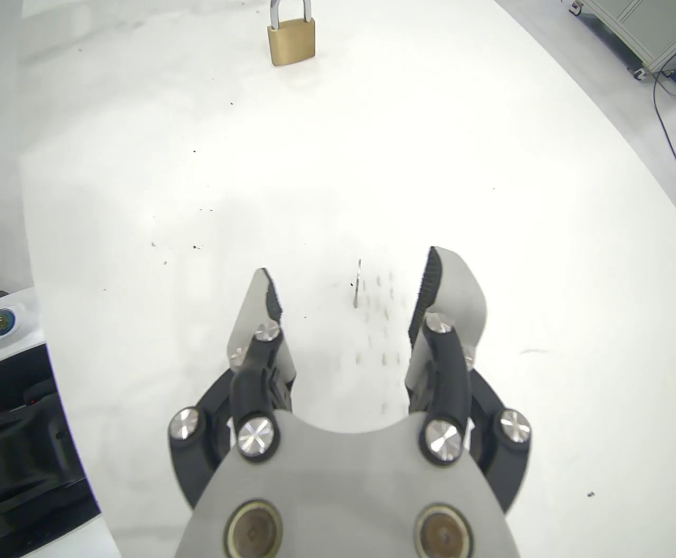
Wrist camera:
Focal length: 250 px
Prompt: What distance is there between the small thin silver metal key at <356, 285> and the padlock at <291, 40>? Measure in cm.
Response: The segment joining the small thin silver metal key at <356, 285> and the padlock at <291, 40> has a length of 23.6 centimeters.

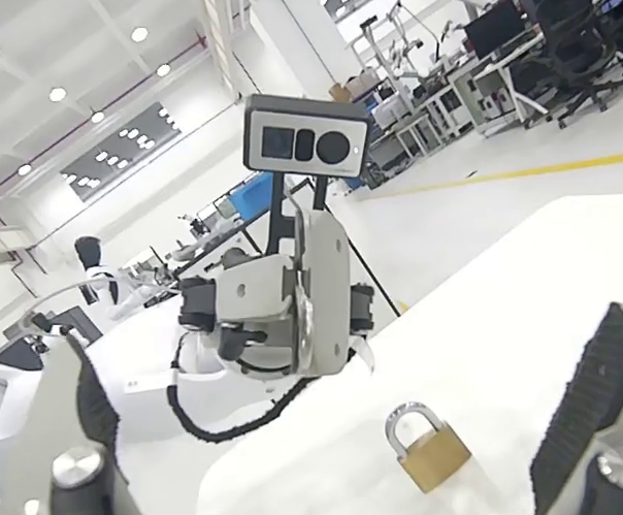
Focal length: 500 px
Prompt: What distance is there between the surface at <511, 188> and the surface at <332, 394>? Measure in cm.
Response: The segment joining the surface at <511, 188> and the surface at <332, 394> has a length of 298.3 centimeters.

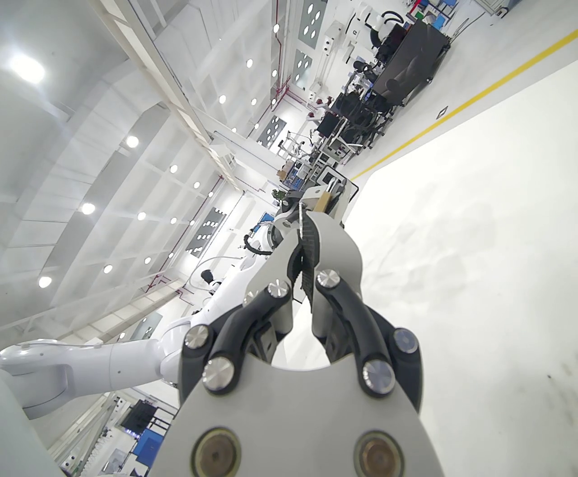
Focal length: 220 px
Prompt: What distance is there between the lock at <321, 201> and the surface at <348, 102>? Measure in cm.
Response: The segment joining the lock at <321, 201> and the surface at <348, 102> has a length of 420.1 centimeters.

